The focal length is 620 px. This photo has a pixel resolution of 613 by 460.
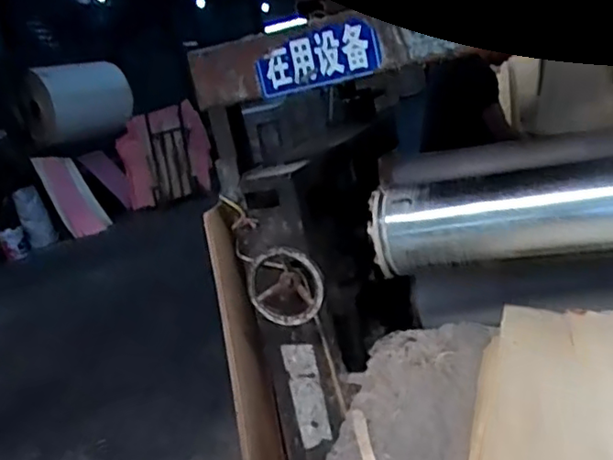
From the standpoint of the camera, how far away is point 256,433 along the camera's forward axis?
4.491 ft

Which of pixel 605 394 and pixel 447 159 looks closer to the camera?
pixel 605 394

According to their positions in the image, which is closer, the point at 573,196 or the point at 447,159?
the point at 573,196

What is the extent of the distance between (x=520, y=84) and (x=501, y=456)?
216.4 cm

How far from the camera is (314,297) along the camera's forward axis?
1.211m

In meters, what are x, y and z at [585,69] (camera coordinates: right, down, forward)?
(1.090, -0.629, 2.442)

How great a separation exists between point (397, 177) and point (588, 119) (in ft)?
4.771

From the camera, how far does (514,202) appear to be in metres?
1.279

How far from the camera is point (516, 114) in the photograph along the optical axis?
2631 millimetres

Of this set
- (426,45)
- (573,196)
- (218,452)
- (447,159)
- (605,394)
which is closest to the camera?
(605,394)

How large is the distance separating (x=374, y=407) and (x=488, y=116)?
141.9cm

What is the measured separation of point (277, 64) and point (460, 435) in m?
0.720

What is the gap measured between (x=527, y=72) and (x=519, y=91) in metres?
0.082

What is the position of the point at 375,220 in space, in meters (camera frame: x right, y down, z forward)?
(0.150, -0.021, 1.360)

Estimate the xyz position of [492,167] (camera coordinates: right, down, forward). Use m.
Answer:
(0.396, -0.134, 1.329)

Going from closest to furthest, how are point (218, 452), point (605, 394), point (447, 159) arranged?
point (605, 394) → point (447, 159) → point (218, 452)

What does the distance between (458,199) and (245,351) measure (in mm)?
563

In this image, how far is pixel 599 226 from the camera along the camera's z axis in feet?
4.068

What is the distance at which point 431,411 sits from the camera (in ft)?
3.609

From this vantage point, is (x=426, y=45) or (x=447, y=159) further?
(x=447, y=159)

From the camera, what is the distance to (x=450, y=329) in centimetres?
135.5

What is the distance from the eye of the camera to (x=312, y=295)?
122.0 cm

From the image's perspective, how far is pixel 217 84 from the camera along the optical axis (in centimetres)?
119.4
